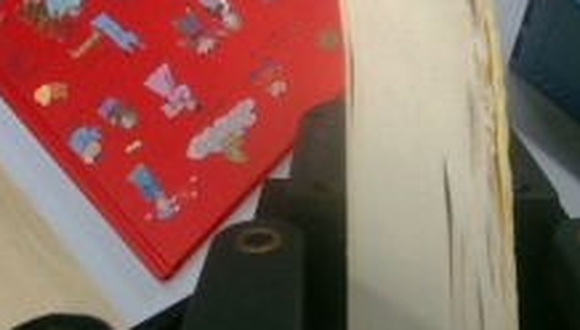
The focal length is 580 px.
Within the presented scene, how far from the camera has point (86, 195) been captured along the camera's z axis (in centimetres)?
31.1

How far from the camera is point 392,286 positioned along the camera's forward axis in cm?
6.9

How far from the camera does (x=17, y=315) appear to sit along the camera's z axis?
33.4 centimetres

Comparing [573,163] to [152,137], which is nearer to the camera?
[573,163]

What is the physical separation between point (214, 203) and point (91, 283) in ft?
0.28

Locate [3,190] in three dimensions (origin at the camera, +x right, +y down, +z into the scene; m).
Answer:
(-0.163, 0.013, 0.351)

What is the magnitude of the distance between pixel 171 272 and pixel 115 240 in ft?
0.13

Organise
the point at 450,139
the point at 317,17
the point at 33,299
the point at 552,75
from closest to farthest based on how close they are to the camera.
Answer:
1. the point at 450,139
2. the point at 552,75
3. the point at 317,17
4. the point at 33,299

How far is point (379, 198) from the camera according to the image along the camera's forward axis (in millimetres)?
70

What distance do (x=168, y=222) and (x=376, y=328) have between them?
238 mm

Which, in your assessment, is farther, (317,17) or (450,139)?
(317,17)

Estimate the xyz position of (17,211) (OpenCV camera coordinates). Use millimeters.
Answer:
(-152, 25, 345)

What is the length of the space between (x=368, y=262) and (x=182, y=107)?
0.815 feet

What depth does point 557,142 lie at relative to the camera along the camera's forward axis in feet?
0.88

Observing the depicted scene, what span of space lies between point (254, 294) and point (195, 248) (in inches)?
9.38

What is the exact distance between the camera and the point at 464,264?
0.07 metres

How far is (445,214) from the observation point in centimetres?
6.9

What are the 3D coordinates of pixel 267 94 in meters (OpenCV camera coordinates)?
(-0.011, -0.036, 0.297)

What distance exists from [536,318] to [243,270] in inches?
1.59

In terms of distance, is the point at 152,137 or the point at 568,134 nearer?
the point at 568,134

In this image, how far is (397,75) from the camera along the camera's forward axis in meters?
0.07

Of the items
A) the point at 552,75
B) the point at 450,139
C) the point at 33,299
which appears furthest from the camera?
the point at 33,299

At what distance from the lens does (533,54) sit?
24.5 centimetres
